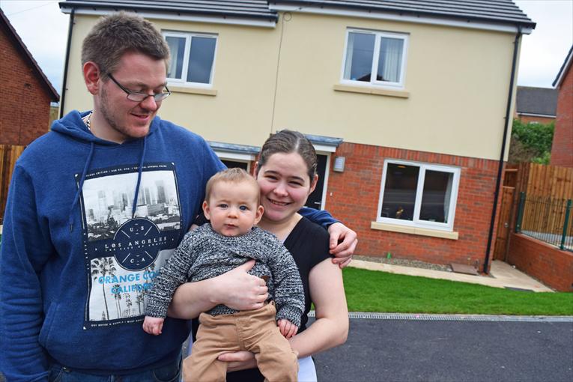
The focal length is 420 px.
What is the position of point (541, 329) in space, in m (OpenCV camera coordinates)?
(3.53, 1.92, 5.85)

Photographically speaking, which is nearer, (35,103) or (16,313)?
(16,313)

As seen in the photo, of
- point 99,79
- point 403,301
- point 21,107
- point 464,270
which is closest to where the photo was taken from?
point 99,79

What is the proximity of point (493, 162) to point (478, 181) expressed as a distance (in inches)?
24.0

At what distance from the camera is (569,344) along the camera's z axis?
540cm

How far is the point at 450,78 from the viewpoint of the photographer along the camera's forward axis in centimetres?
1031

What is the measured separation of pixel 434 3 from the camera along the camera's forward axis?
10.6 meters

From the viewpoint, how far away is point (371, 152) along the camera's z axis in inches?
411

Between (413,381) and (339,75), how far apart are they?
309 inches

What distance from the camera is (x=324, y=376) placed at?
4.28m

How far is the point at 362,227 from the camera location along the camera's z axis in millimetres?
10500

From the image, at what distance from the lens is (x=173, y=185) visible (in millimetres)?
1865

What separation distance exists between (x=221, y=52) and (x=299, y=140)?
959cm

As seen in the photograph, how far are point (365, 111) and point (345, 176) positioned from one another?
66.5 inches

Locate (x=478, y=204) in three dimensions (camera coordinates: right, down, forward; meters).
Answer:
(4.70, 0.32, 10.34)

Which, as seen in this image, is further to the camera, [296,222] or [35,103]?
[35,103]

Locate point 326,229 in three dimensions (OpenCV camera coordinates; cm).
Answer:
(20, 19, 212)

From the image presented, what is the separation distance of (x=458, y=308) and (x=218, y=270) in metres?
5.85

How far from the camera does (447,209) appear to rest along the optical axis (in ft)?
35.0

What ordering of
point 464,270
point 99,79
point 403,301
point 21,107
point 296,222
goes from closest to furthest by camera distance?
point 99,79 < point 296,222 < point 403,301 < point 464,270 < point 21,107

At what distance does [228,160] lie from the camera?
11.2 m

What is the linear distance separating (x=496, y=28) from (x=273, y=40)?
5320mm

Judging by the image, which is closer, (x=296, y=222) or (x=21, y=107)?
(x=296, y=222)
